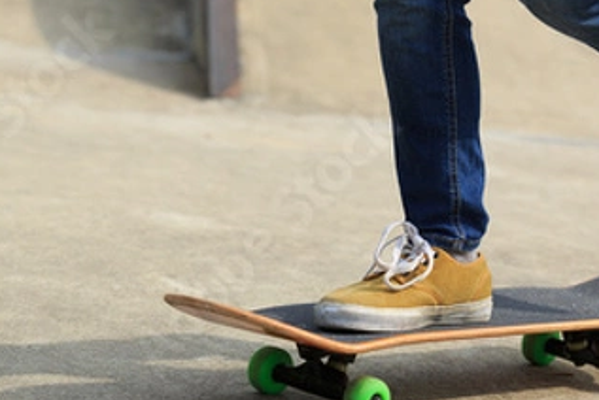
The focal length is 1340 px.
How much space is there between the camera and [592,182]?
5.58 meters

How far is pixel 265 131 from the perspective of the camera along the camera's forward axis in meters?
6.45

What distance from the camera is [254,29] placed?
8.04 meters

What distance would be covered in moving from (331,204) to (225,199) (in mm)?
359

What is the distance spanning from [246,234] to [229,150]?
6.10 ft

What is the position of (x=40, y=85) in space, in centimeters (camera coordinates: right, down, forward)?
(-140, -62, 727)

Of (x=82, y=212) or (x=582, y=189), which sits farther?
(x=582, y=189)

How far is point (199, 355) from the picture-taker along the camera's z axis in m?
2.62

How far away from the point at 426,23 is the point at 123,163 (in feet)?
9.18

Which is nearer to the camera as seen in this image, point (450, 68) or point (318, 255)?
point (450, 68)

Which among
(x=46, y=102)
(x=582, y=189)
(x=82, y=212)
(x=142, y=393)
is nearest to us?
(x=142, y=393)

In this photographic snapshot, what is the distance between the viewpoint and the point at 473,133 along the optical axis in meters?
2.47

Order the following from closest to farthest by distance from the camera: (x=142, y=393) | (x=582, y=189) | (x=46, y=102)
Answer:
(x=142, y=393), (x=582, y=189), (x=46, y=102)

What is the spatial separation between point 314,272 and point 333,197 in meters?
1.30

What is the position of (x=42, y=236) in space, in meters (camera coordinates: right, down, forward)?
(-0.69, 0.10, 3.60)

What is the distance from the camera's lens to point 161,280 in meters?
3.23

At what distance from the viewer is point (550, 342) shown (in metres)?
2.70

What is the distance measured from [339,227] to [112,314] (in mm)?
1351

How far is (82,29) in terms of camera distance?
849 centimetres

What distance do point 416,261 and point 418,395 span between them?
0.25 metres

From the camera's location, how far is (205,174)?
4.92 metres

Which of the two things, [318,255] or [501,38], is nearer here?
[318,255]

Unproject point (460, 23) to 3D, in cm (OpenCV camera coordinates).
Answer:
(29, -32, 241)
